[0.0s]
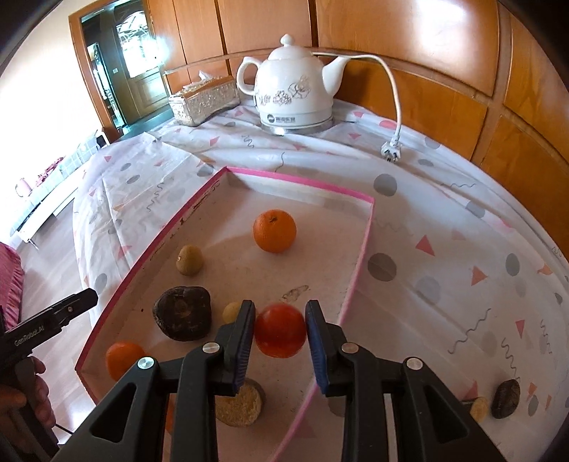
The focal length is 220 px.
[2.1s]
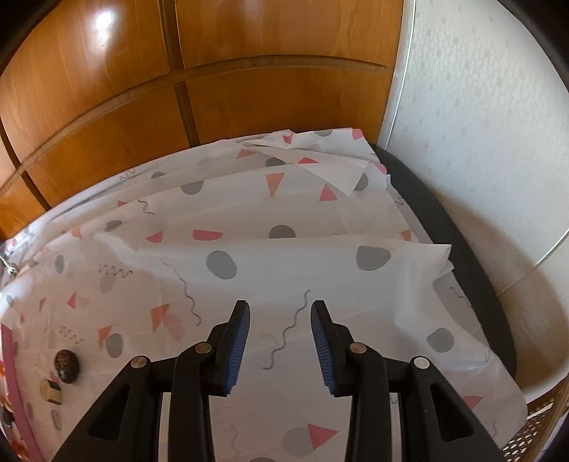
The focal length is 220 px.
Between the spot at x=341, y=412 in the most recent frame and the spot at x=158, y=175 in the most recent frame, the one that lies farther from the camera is the spot at x=158, y=175 in the most recent frame.
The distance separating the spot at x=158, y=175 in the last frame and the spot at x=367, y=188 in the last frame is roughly thirteen inches.
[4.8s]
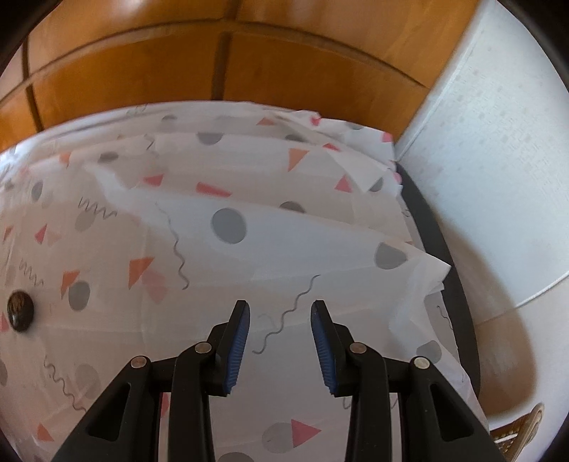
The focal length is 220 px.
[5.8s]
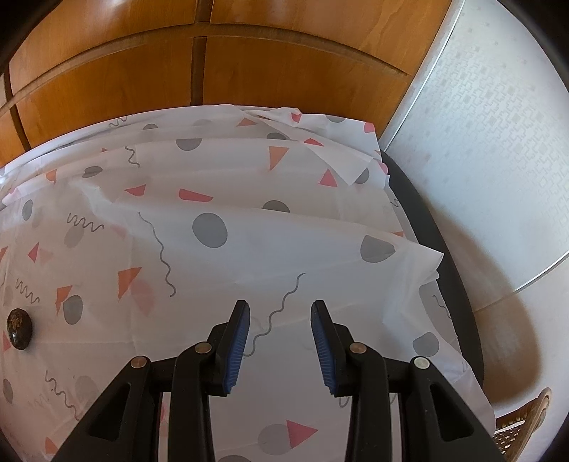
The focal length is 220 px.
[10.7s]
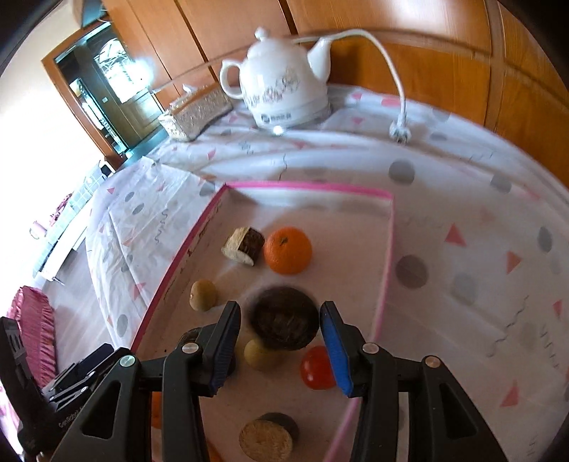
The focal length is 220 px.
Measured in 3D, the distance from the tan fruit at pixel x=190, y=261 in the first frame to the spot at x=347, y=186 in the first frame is eight inches.
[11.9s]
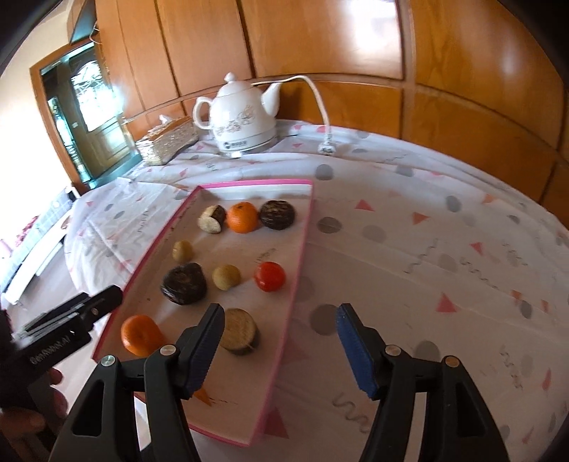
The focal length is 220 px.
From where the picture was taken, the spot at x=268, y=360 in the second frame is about seven inches away.
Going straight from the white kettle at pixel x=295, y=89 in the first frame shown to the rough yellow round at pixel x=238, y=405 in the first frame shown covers sixteen inches.
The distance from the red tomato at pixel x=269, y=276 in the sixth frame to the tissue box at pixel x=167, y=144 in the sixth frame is twenty-three inches.
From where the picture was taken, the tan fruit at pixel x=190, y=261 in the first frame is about eight inches away.
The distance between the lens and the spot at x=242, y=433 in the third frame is five inches.
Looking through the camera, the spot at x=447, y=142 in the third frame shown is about twelve inches away.
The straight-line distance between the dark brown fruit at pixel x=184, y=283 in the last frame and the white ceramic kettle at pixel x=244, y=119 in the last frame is fourteen inches.
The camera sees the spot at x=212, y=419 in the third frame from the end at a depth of five inches.
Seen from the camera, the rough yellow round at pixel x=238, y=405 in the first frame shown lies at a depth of four inches.
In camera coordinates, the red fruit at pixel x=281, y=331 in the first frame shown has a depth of four inches.
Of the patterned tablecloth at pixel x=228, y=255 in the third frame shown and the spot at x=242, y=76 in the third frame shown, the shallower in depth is the patterned tablecloth at pixel x=228, y=255 in the third frame shown.
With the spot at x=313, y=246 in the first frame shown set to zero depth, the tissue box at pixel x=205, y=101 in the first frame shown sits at ten inches.
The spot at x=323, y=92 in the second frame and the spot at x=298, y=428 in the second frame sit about eighteen inches from each other.
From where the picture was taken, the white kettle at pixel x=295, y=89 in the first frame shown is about twelve inches away.
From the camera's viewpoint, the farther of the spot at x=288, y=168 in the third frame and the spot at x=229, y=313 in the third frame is the spot at x=288, y=168 in the third frame.
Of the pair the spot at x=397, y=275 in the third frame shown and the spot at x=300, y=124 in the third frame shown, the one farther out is the spot at x=300, y=124 in the third frame shown.
